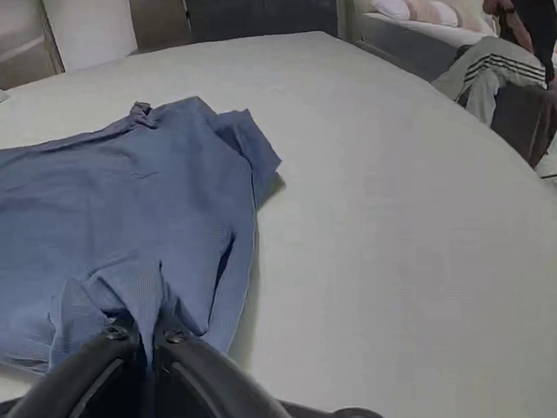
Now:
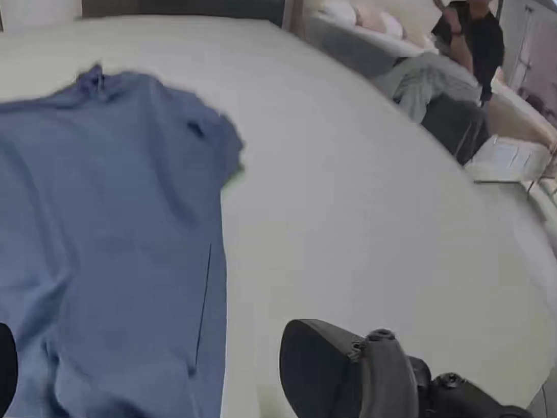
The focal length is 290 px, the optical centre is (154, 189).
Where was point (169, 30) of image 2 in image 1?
[220, 56]
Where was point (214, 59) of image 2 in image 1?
[266, 83]
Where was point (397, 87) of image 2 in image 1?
[463, 82]
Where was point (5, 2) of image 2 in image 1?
[63, 43]
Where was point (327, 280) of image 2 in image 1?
[379, 357]
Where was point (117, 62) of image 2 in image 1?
[167, 92]
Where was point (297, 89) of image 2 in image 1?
[357, 107]
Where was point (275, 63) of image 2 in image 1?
[332, 79]
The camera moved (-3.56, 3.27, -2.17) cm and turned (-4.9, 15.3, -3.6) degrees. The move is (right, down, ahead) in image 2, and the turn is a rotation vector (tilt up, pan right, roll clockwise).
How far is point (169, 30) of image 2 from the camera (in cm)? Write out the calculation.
Match in image 1: (220, 56)
Lens distortion: too large to triangulate
Depth by eye ~ 87.4 cm
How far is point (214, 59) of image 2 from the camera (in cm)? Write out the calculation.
Match in image 1: (266, 83)
Lens distortion: too large to triangulate
Depth by eye ~ 61.3 cm
